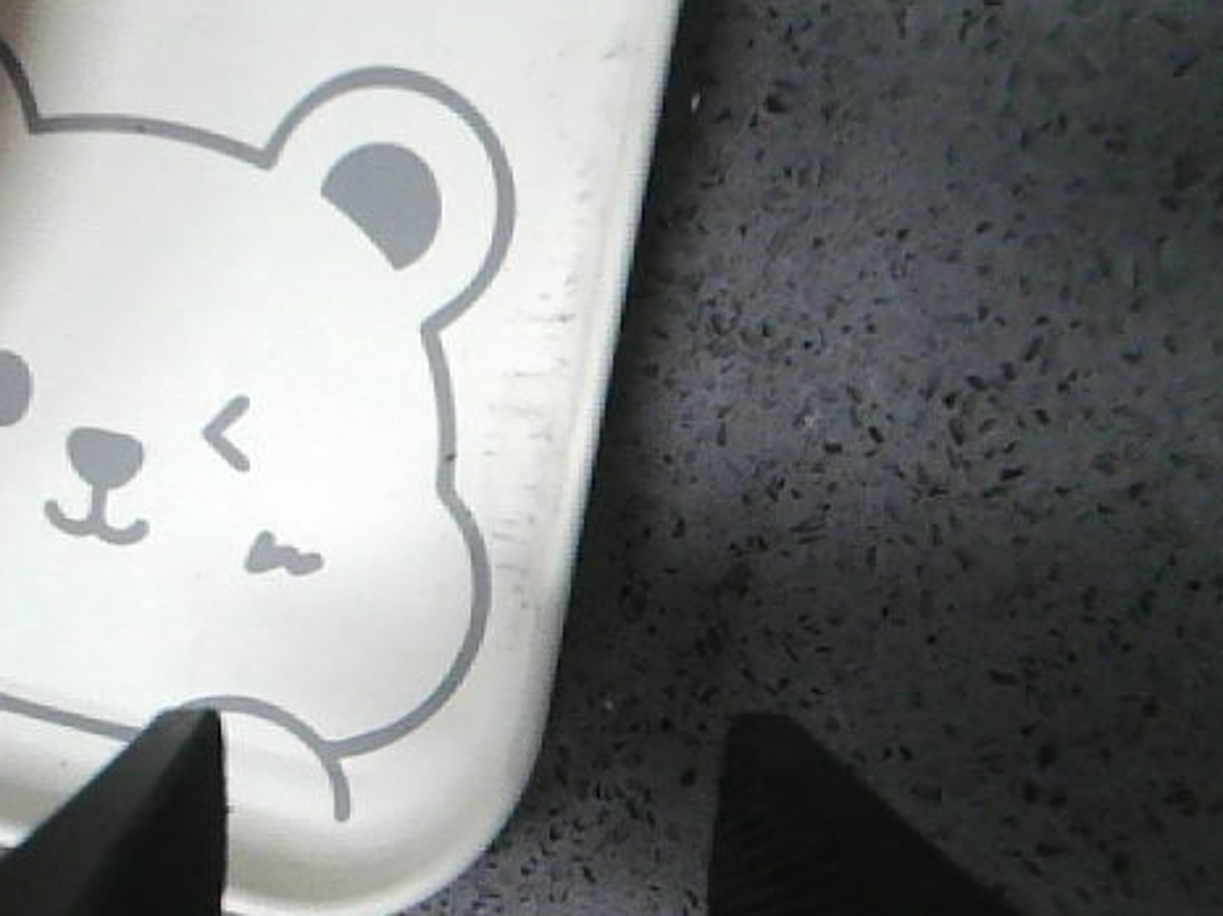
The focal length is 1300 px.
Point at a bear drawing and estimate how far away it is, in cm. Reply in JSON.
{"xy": [140, 456], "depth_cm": 18.1}
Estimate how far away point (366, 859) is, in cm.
17.0
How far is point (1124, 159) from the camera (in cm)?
15.0
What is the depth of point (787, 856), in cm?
9.8
